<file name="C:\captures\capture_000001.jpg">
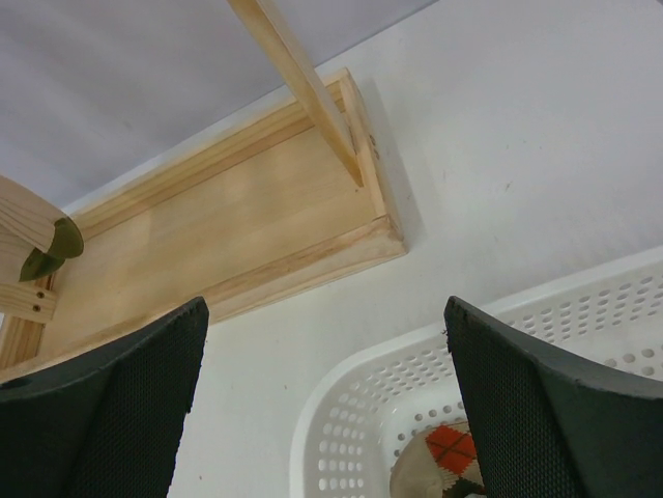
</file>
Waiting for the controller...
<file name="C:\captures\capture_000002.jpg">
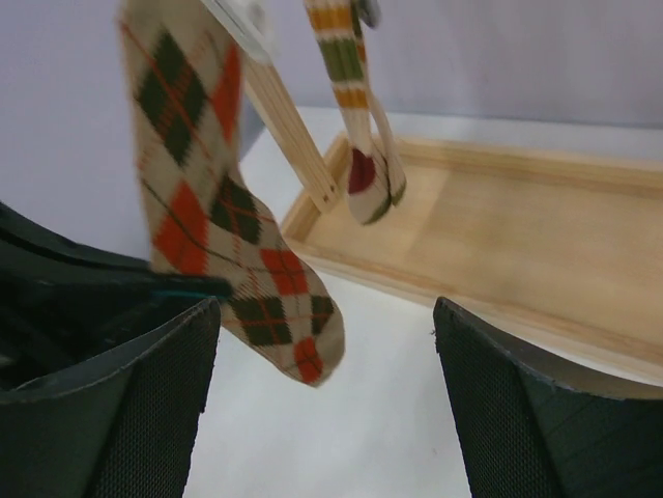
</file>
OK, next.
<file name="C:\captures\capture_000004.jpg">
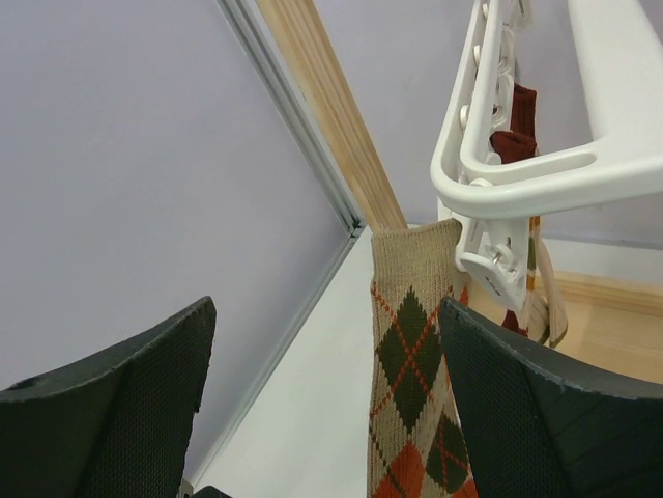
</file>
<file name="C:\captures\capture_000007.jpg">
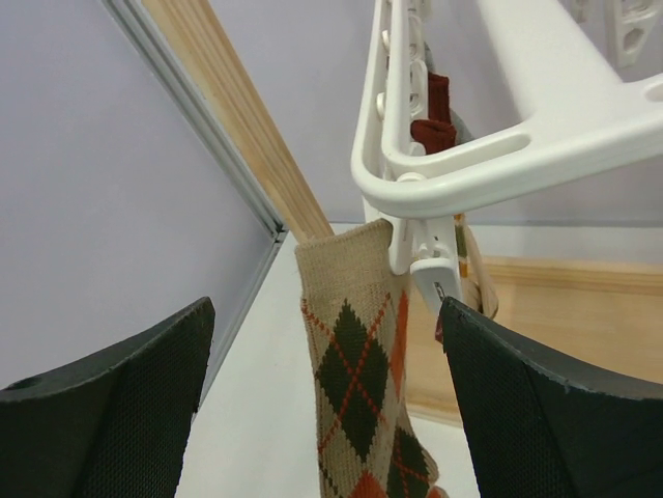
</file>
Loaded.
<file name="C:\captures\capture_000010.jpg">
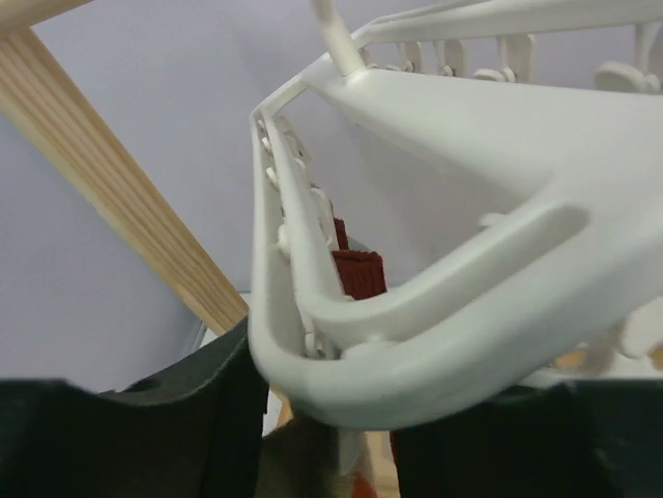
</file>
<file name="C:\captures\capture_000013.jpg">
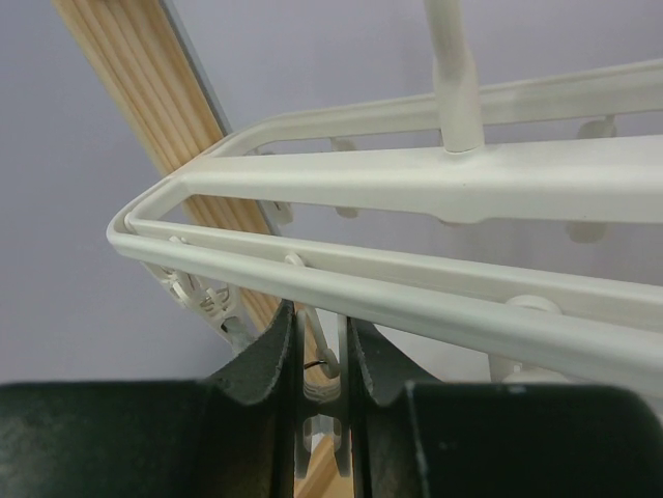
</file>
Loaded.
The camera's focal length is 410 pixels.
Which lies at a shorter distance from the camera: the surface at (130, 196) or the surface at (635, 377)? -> Between the surface at (130, 196) and the surface at (635, 377), the one that comes first in depth is the surface at (635, 377).
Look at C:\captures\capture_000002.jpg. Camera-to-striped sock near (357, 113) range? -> The distance between the lens and the striped sock near (357, 113) is 333mm.
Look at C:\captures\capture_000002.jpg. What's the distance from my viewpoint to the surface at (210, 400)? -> The surface at (210, 400) appears at a camera distance of 559mm.
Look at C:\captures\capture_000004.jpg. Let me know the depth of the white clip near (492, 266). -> The scene depth at the white clip near (492, 266) is 179mm.
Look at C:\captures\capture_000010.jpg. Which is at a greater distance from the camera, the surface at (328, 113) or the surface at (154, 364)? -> Of the surface at (328, 113) and the surface at (154, 364), the one farther from the camera is the surface at (154, 364).
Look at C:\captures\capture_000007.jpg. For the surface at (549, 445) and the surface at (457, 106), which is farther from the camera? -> Of the surface at (549, 445) and the surface at (457, 106), the one farther from the camera is the surface at (457, 106).
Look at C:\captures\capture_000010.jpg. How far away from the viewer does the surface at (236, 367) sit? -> The surface at (236, 367) appears at a camera distance of 94mm.
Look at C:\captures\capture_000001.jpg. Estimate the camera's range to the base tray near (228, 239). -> The distance between the camera and the base tray near (228, 239) comes out to 505mm.
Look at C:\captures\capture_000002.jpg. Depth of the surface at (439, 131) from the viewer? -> The depth of the surface at (439, 131) is 682mm.
